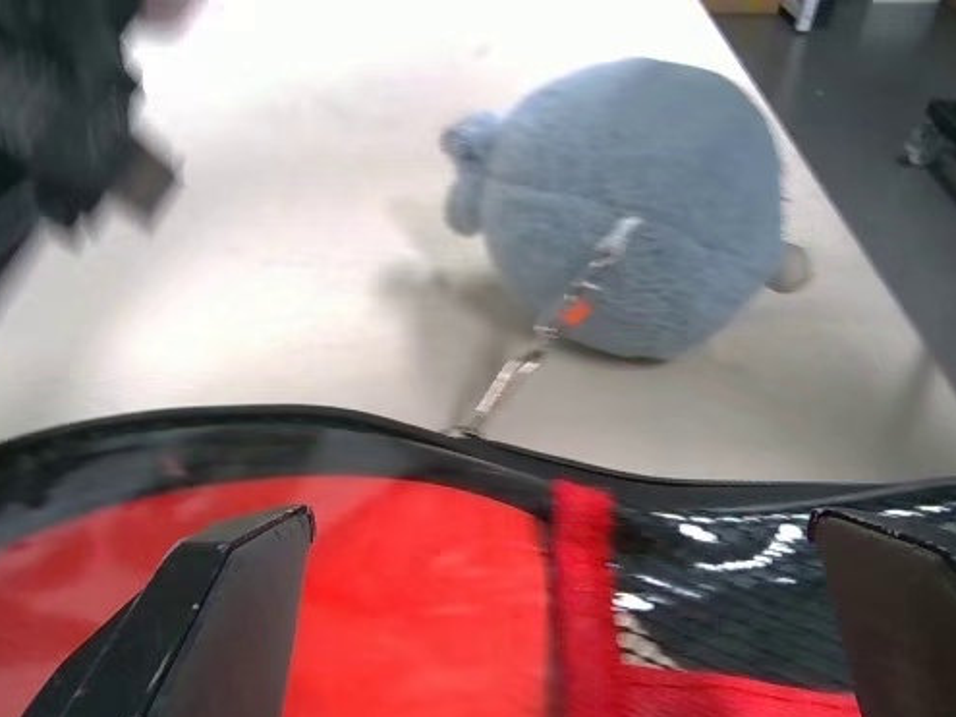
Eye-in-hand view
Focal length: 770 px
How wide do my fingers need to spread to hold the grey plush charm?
About 82 mm across.

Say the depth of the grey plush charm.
Approximately 198 mm.

